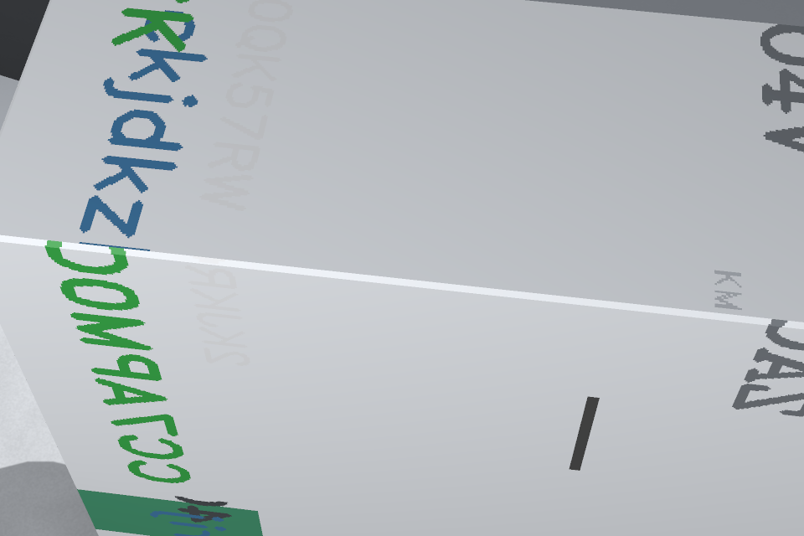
So how far away from us is the spot at pixel (24, 451) in this picture in centimeters?
Answer:
The distance between the lens and the spot at pixel (24, 451) is 37.1 centimetres.
Which is closer: the spot at pixel (143, 453), the spot at pixel (770, 12)?
Answer:
Between the spot at pixel (770, 12) and the spot at pixel (143, 453), the nearer to the camera turns out to be the spot at pixel (143, 453).
What depth does the camera see the spot at pixel (363, 406) at in centimeters?
Answer:
The camera is separated from the spot at pixel (363, 406) by 25.2 centimetres.
What is the true 3D distance from the spot at pixel (143, 453) to the spot at pixel (617, 257) in centimeters?
Answer:
The spot at pixel (143, 453) and the spot at pixel (617, 257) are 11.7 centimetres apart.
Can you tell how far the spot at pixel (617, 257) is from the camera in centimeters?
Answer:
The distance from the camera to the spot at pixel (617, 257) is 21.8 centimetres.
